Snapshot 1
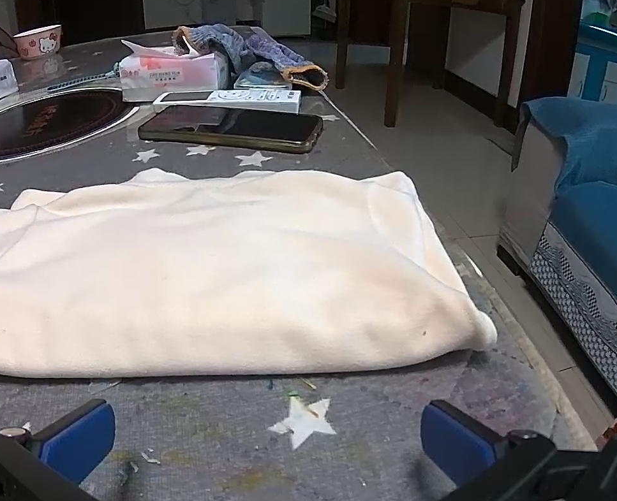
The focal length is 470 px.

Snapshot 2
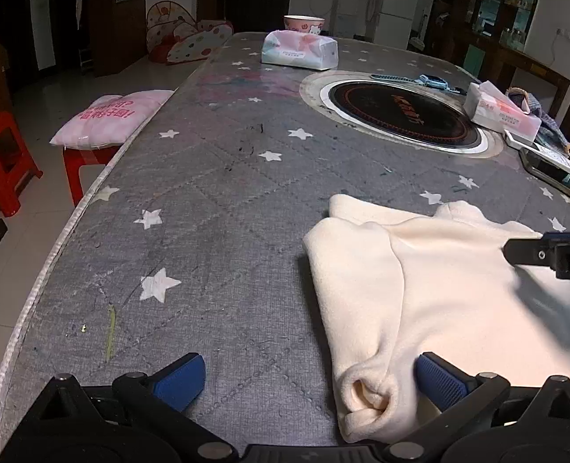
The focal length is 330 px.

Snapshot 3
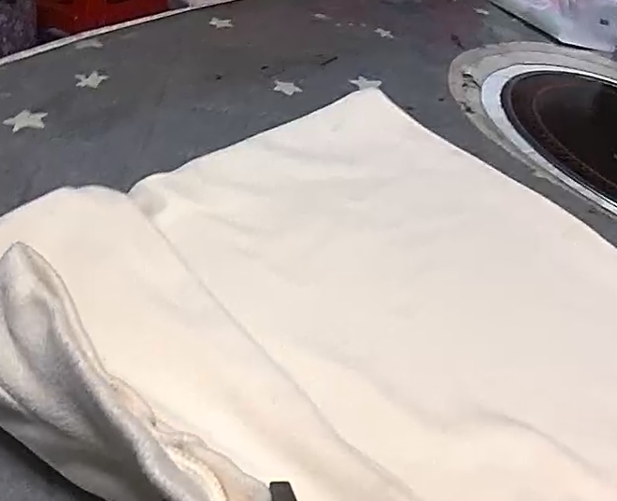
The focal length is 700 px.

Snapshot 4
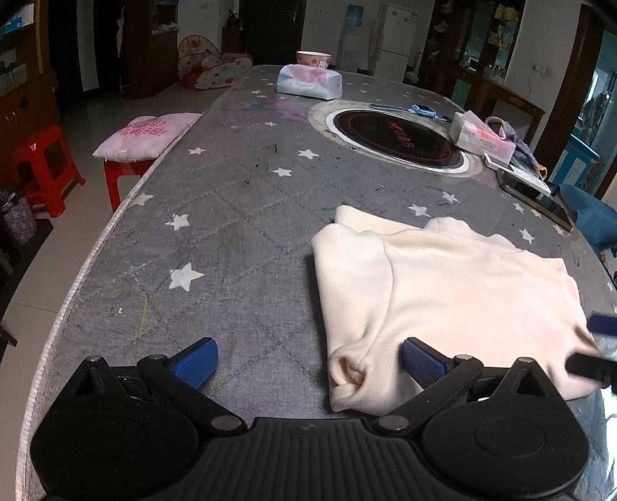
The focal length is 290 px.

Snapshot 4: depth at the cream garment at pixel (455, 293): 18 centimetres
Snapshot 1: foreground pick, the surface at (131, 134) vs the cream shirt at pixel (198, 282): the cream shirt at pixel (198, 282)
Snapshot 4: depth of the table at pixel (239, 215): 24 centimetres
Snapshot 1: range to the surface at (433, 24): 288 centimetres
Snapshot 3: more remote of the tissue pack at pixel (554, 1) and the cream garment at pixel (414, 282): the tissue pack
